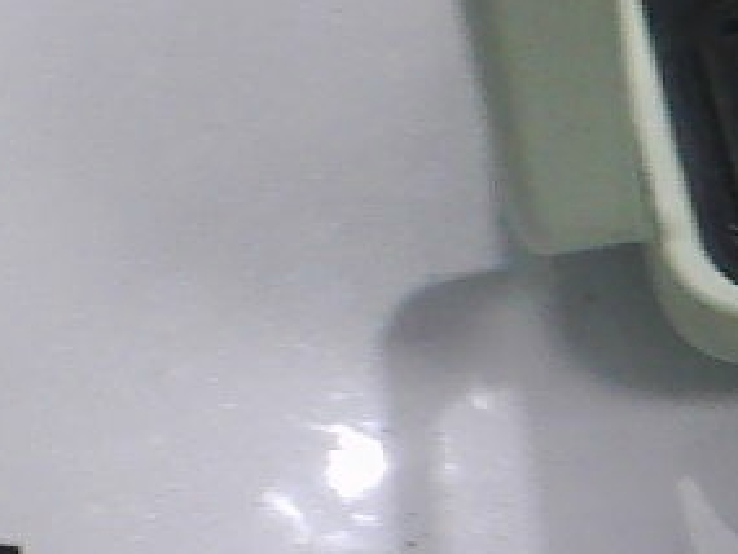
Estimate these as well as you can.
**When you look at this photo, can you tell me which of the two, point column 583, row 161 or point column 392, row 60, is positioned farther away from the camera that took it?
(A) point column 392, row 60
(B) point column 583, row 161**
A

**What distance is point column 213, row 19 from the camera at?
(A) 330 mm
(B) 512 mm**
B

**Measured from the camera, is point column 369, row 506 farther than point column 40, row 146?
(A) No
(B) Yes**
A

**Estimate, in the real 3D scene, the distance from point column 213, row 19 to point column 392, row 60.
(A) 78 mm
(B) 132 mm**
A

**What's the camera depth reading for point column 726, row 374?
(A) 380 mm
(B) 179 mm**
A

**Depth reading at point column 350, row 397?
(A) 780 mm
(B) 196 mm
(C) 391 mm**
C

